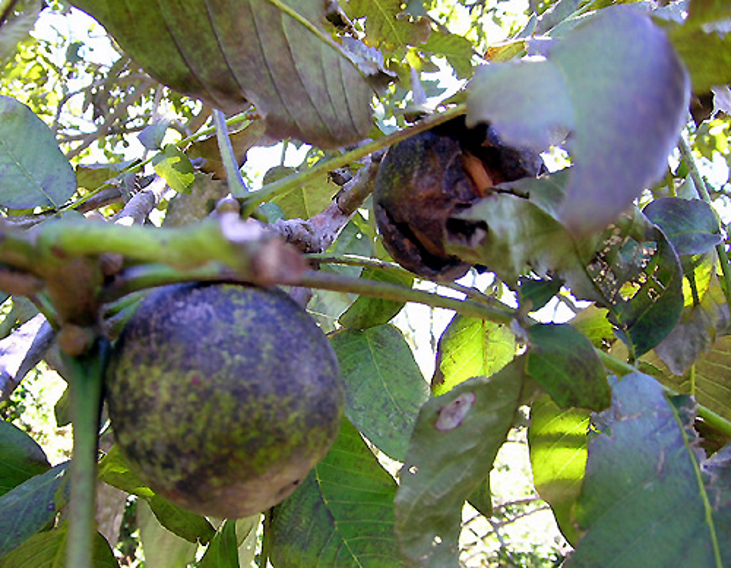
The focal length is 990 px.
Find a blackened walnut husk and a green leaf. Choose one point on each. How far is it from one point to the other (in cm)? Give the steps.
Blackened walnut husk: pixel (442, 192), depth ≈ 26.6 cm
Green leaf: pixel (594, 109), depth ≈ 17.8 cm
Offset in the image plane ≈ 2.2 cm
Depth offset = 26.6 - 17.8 = 8.8 cm
Straight-line distance = √(offset in the image plane² + depth offset²) = √(2.2² + 8.8²) = 9.1 cm
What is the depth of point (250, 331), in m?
0.20
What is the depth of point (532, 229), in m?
0.24
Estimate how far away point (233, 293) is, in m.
0.21
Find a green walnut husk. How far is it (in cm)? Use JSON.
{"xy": [224, 397], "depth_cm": 19.8}
